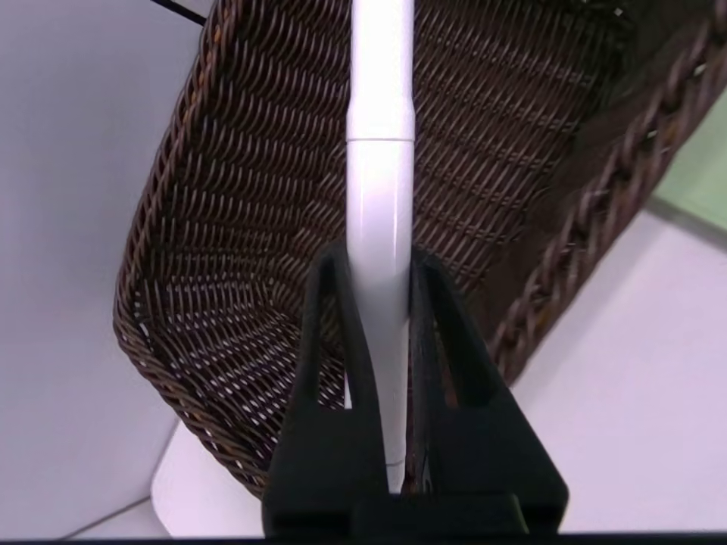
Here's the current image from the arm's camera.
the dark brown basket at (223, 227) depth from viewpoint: 289 millimeters
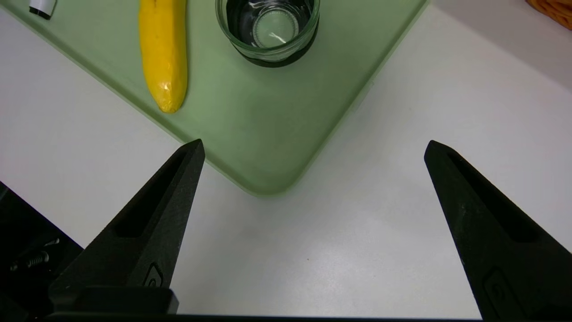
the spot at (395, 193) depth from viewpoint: 253 millimeters
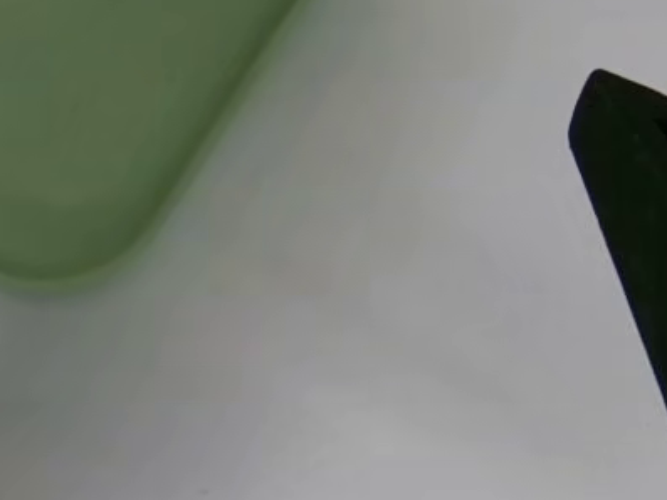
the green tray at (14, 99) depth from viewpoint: 272 millimeters
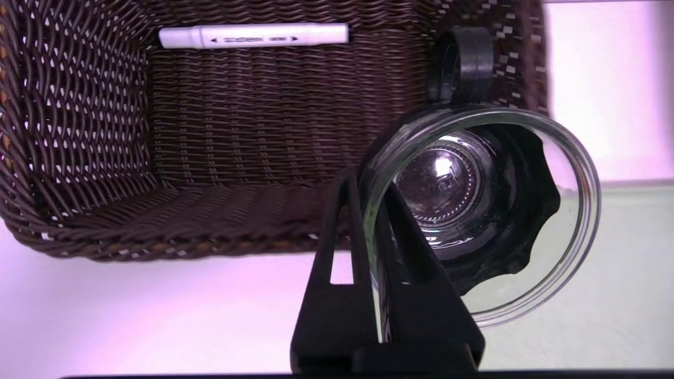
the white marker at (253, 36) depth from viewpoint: 270 millimeters
